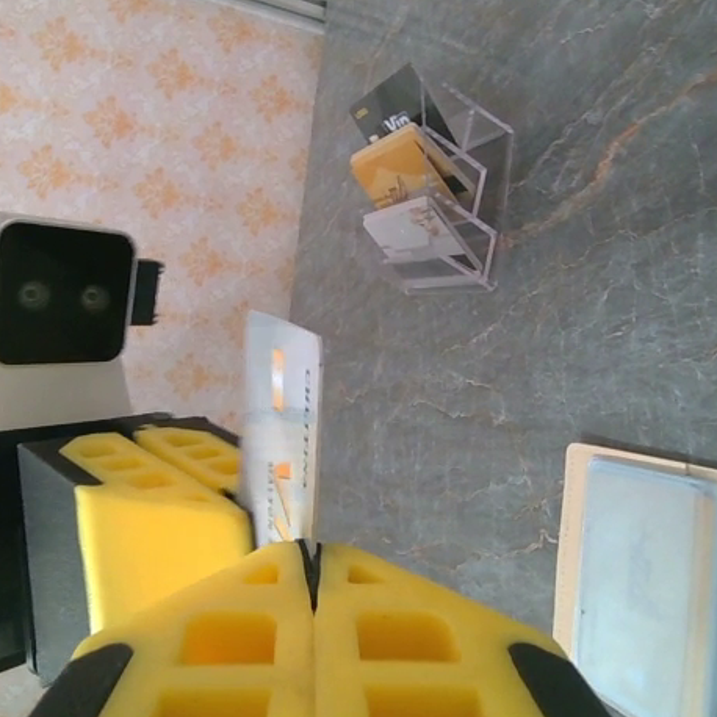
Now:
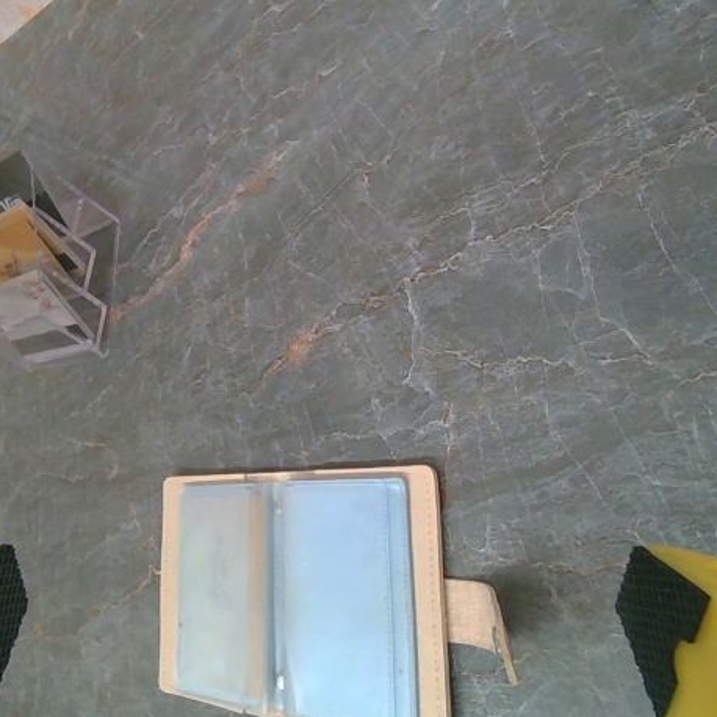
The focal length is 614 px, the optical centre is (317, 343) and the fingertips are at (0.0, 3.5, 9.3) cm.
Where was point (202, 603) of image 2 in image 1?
[615, 598]
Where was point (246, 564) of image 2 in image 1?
[684, 576]
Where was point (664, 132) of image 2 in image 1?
out of view
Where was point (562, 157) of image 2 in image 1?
out of view
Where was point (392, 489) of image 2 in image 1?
out of view
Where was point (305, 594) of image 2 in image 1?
out of view
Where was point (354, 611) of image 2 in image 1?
out of view
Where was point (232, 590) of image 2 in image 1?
[659, 599]
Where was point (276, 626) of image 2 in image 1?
out of view
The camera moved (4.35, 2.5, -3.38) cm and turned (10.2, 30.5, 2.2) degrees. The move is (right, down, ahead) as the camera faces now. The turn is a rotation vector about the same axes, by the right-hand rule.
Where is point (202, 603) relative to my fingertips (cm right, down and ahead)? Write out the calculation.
Same point in image 1: (615, 598)
Lens distortion: small
With the camera's turn undone = (615, 598) rotated by (-10.2, -30.5, -2.2) degrees = (288, 697)
Disparity in y = 697 - 603 = 94 px
Pixels from centre = 697 - 343 = 354 px
Depth = (focal length * move down - pixels from centre * move ahead) / disparity = (614 * 2.5 - 354 * (-3.38)) / 94 = (1535 - (-1196.52)) / 94 = 2731.52 / 94 = 29.1 cm
Right of the camera = (x - centre x) * depth / focal length = (202 - 317) * 29.1 / 614 = -5.5 cm
Down from the camera = (y - centre y) * depth / focal length = (603 - 343) * 29.1 / 614 = 12.3 cm
From the fingertips = (right, down, depth) - fingertips = (-5.5, 12.3, 29.1) - (0.0, 3.5, 9.3) = (-5.5, 8.8, 19.8) cm
Between the fingers? no
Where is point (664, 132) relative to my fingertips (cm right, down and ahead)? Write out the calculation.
Same point in image 1: out of view, so can't triangulate
Depth by eye: about 20.3 cm
Right of the camera: about 11.6 cm
Down from the camera: about -7.1 cm
From the fingertips = (right, down, depth) - fingertips = (11.6, -7.1, 20.3) - (0.0, 3.5, 9.3) = (11.6, -10.6, 11.0) cm
Between the fingers? no
